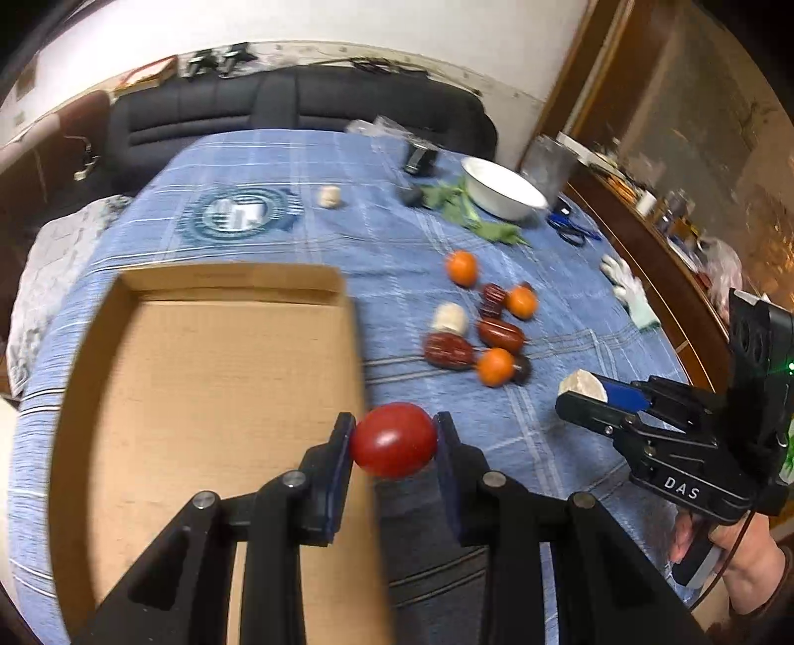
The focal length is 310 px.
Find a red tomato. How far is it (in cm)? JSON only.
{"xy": [393, 439], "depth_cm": 9.9}
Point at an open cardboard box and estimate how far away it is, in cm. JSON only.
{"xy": [209, 377], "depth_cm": 18.3}
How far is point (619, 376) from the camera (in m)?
0.286
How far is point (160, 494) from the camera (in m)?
0.128
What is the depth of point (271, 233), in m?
0.289
